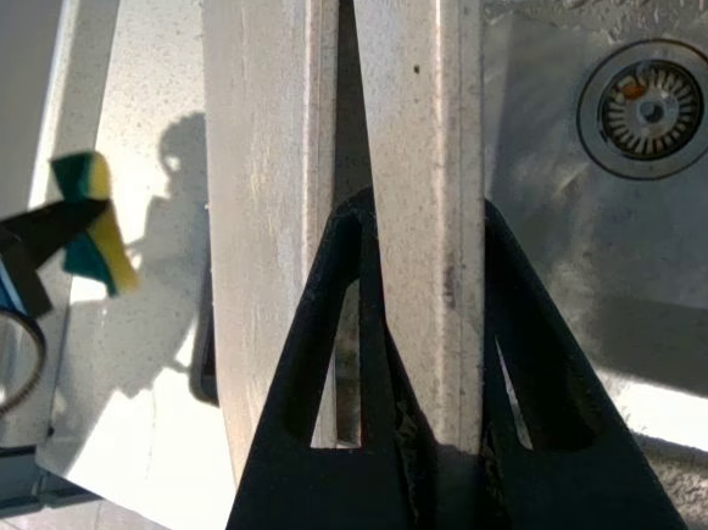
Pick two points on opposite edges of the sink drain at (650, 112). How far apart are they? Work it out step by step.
Physical span: about 11.5 cm
Edges: (650, 40), (650, 178)
Span in pixels = 178 - 40 = 138 px
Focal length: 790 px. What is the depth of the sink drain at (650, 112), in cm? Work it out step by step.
Depth = focal length * physical span / span in pixels = 790 * 11.5 / 138 = 65.8 cm
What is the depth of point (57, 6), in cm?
68.6
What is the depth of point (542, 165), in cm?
68.4
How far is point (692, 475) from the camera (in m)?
0.572
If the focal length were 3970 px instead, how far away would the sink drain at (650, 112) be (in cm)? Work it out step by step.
Depth = focal length * physical span / span in pixels = 3970 * 11.5 / 138 = 330.8 cm
